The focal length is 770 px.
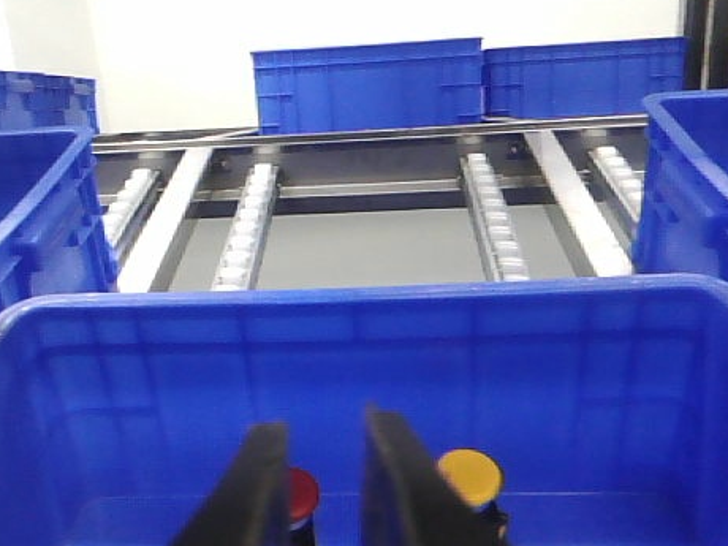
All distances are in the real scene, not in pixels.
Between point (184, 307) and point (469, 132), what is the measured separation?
70.5cm

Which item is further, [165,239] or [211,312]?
[165,239]

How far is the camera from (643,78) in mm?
1650

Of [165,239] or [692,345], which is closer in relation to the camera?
[692,345]

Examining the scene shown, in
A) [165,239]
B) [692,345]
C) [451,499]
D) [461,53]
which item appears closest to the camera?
[451,499]

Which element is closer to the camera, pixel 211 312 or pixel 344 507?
pixel 211 312

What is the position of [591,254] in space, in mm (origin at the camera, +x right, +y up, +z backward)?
(216, 18, -754)

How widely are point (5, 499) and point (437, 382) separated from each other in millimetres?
258

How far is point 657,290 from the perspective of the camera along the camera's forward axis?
0.443 metres

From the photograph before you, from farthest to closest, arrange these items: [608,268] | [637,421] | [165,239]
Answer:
1. [165,239]
2. [608,268]
3. [637,421]

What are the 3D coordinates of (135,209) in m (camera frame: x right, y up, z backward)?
(-0.287, 0.079, -0.959)

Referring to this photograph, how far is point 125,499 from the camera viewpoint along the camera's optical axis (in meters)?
0.530

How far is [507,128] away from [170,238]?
0.502m

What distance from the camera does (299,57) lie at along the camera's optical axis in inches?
54.15

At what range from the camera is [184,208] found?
909 millimetres

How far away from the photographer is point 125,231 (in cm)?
91.8

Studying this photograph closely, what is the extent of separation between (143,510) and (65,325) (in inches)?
5.64

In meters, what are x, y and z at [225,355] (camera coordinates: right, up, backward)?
(-0.085, -0.050, -0.471)

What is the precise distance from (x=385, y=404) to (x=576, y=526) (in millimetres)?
142

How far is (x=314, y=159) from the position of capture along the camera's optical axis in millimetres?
1080

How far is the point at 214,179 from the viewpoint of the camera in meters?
1.077

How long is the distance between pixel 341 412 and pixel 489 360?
9.9cm

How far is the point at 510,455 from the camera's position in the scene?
0.505 meters
